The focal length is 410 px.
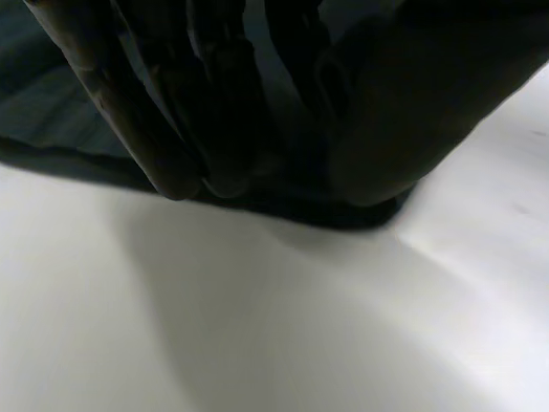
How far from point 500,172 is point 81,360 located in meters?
0.208

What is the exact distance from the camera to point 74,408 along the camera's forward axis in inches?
6.61

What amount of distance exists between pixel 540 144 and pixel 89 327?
22.9cm

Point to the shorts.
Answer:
(27, 102)

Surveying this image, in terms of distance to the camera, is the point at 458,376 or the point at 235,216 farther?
the point at 235,216

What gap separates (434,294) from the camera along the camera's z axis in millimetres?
167

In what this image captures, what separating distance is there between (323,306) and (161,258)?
81 mm

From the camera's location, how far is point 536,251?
0.169 m

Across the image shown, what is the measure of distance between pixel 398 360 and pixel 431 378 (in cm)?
1.3

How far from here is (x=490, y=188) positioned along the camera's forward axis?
188mm

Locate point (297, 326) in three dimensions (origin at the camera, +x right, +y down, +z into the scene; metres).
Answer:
(0.009, 0.050, 0.170)

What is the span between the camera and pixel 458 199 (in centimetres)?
18.8

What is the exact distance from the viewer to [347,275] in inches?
7.00

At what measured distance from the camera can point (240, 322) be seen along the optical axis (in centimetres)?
17.5

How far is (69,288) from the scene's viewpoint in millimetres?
199

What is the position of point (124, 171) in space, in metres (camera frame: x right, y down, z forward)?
(-0.086, -0.020, 0.235)
